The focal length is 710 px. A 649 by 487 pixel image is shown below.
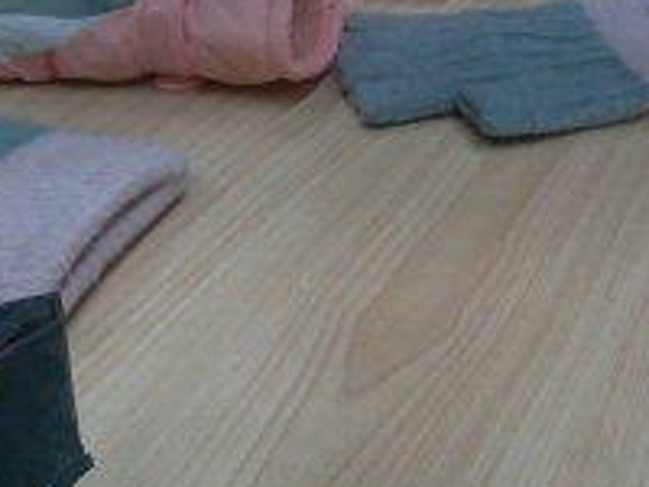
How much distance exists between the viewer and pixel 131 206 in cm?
20.2

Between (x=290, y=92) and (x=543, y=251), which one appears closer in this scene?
(x=543, y=251)

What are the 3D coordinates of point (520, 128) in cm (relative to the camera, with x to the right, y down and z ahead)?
(6.6, -3.8, 23.7)

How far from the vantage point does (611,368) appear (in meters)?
0.16

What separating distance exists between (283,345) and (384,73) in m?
0.14

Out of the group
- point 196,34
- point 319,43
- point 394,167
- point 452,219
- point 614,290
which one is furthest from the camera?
point 319,43

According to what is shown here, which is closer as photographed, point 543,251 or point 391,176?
point 543,251

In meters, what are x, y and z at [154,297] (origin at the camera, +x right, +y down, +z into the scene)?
(-0.045, 0.014, 0.188)

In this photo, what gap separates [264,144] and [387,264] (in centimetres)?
7.7

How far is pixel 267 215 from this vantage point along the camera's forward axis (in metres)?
0.21

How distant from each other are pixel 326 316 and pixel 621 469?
78 mm

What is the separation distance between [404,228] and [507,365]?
58 mm

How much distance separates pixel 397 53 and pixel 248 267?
13.0 centimetres

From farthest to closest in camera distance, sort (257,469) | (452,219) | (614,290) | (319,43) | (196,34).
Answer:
1. (319,43)
2. (196,34)
3. (452,219)
4. (614,290)
5. (257,469)

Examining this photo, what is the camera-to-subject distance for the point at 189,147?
24.9 centimetres

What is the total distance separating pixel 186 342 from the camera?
0.571 ft

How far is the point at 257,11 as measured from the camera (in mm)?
250

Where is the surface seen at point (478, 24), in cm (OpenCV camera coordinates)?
(6.4, -9.0, 29.5)

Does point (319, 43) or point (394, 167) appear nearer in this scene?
point (394, 167)

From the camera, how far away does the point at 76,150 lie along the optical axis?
215 mm

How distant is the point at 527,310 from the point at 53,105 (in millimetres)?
199

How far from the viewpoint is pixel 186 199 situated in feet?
0.73

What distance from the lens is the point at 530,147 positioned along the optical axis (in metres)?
0.24
